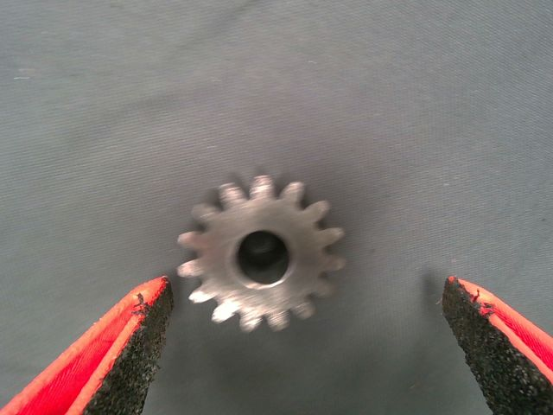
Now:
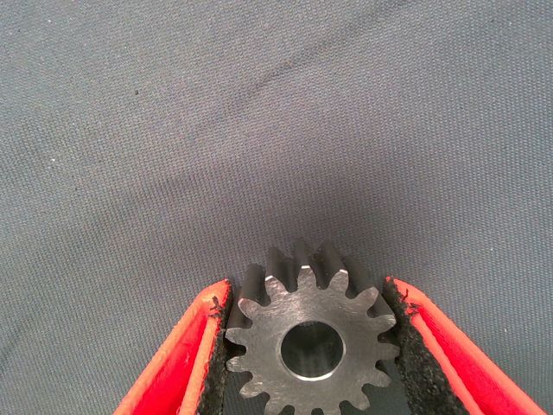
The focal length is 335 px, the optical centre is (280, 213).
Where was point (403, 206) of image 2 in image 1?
[370, 139]
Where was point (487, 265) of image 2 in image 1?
[442, 200]
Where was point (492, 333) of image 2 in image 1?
[442, 262]
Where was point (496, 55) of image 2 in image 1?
out of view
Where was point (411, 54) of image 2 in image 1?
out of view
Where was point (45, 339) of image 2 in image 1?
[12, 258]
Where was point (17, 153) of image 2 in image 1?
out of view
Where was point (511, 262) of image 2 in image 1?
[463, 197]
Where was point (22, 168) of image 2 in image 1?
out of view
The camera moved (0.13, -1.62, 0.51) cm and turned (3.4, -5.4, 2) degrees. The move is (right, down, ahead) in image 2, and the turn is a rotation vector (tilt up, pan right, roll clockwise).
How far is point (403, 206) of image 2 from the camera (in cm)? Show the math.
Match in image 1: (370, 139)
Lens distortion: small
Corrected for the turn = (370, 139) rotated by (-3.4, 5.4, -2) degrees = (401, 154)
Parallax in y = 154 - 206 = -52 px
Pixels from centre = 154 - 213 = -59 px
Depth = (focal length * move down - pixels from centre * move ahead) / parallax = (335 * (-1.62) - (-59) * 0.51) / (-52) = (-542.7 - (-30.09)) / (-52) = -512.61 / (-52) = 9.9 cm
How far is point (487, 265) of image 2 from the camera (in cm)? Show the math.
Match in image 1: (442, 200)
Lens distortion: small
Corrected for the turn = (442, 200) rotated by (-3.4, 5.4, -2) degrees = (482, 213)
Parallax in y = 213 - 265 = -52 px
Pixels from centre = 213 - 213 = 0 px
Depth = (focal length * move down - pixels from centre * move ahead) / parallax = (335 * (-1.62) - 0 * 0.51) / (-52) = (-542.7 - 0) / (-52) = -542.7 / (-52) = 10.4 cm
